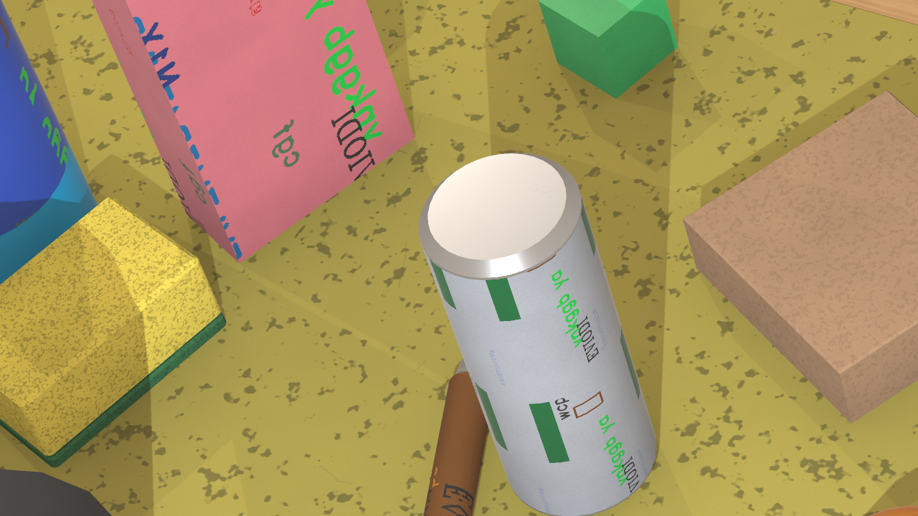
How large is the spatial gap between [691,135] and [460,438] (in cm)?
16.6

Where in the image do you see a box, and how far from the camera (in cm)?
(828, 254), 112.1 cm

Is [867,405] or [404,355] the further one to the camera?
[404,355]

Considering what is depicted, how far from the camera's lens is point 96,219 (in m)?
1.204

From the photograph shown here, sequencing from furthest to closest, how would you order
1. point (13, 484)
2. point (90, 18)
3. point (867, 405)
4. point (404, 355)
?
point (90, 18)
point (404, 355)
point (867, 405)
point (13, 484)

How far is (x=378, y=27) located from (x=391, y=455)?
0.220 metres

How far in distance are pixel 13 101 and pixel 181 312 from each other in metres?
0.098

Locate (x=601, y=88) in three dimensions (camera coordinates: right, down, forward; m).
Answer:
(0.054, -0.065, 1.241)

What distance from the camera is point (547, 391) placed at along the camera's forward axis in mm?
1053

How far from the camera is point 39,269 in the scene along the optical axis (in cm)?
119.3

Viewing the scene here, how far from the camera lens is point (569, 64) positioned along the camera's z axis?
124.9 centimetres

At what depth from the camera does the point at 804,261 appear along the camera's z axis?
1.122 metres

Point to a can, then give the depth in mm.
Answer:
(539, 332), 1033 mm

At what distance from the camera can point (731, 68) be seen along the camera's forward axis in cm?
123.3

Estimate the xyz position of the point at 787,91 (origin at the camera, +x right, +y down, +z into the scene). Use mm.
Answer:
(123, -63, 1218)

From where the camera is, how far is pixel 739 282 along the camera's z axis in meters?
1.131

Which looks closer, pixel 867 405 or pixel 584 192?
pixel 867 405

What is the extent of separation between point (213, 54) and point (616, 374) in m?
0.202

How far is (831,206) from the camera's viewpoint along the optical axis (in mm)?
1136
